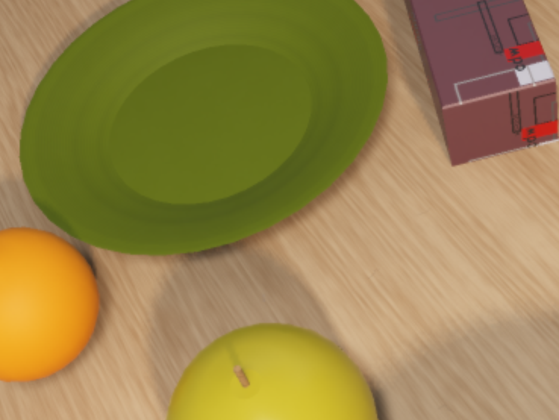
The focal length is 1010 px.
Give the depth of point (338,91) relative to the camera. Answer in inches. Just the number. 18.1
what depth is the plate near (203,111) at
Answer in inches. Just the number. 19.0
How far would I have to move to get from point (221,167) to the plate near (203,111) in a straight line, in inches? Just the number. 1.5
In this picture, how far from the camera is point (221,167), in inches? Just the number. 18.0
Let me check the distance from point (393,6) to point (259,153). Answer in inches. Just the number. 4.3
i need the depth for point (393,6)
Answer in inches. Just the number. 19.7
